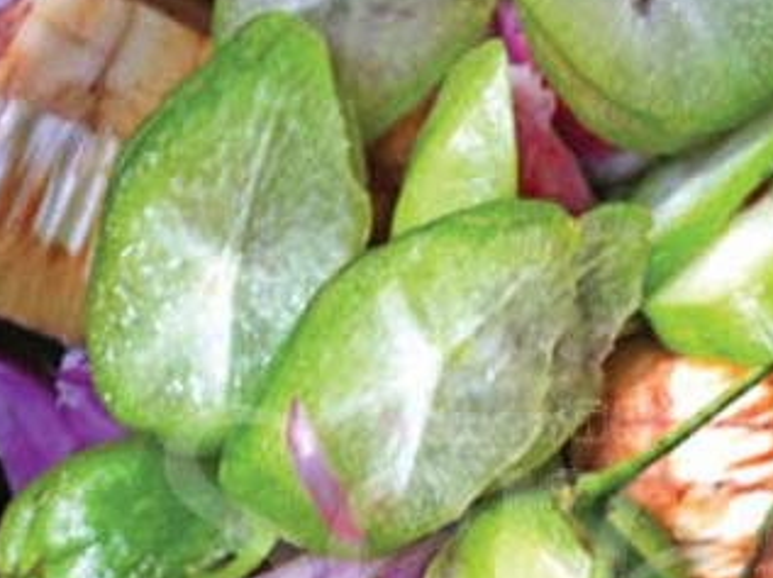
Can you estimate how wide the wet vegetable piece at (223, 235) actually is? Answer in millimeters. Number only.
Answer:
22
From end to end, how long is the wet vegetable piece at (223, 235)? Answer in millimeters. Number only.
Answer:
40
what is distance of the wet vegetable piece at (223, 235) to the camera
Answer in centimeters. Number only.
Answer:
28
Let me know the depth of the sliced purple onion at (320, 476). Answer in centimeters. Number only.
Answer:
27
